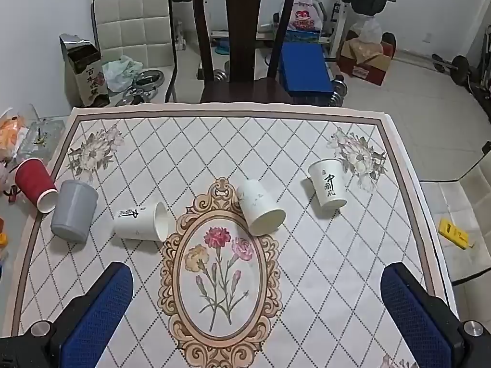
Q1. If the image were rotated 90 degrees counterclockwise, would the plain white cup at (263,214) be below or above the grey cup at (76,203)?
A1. above

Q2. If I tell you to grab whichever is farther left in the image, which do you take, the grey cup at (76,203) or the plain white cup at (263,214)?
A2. the grey cup

